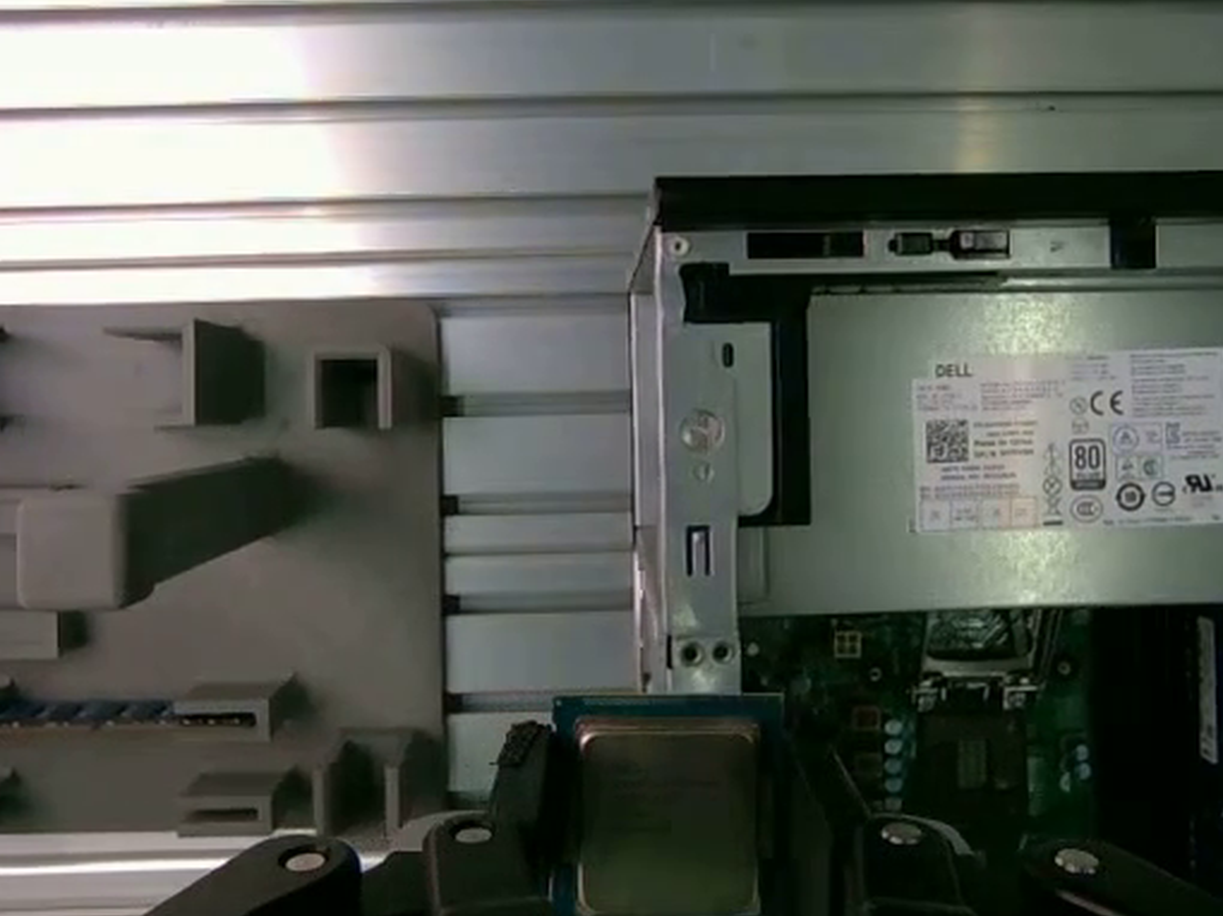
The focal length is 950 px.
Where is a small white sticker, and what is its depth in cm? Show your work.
Pixel: (1032, 440)
Edges: (1069, 355), (1074, 525)
Apparent size = √((1074 - 1069)² + (525 - 355)²) = 170 px
Actual size ≈ 4.1 cm
Depth = focal length · actual size / apparent size = 950 · 4.1 / 170 = 22.9 cm
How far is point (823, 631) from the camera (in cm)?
36.7
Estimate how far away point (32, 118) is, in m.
0.38
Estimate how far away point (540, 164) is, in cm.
38.2
